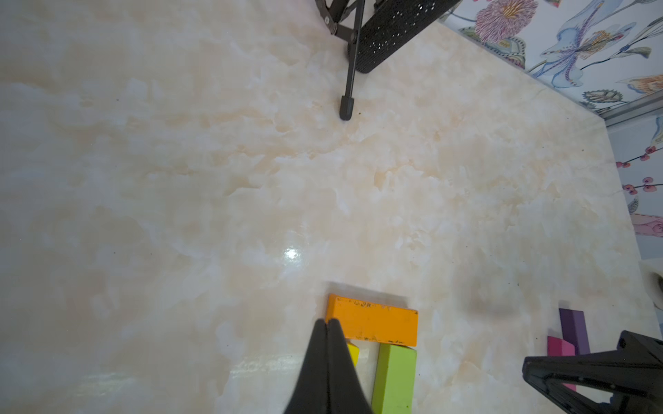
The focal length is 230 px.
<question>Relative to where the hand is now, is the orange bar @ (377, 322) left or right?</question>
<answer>right</answer>
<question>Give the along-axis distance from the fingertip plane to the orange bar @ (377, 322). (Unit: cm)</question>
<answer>7.0</answer>
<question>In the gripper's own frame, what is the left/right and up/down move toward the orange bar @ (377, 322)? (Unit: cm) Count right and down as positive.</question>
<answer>4.1, 8.6</answer>
